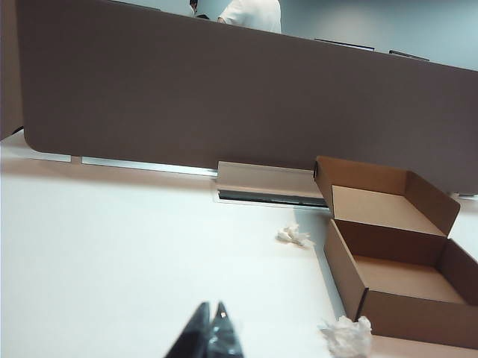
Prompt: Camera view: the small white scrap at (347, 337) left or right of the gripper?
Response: right

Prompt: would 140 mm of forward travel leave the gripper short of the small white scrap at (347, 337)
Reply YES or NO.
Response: YES

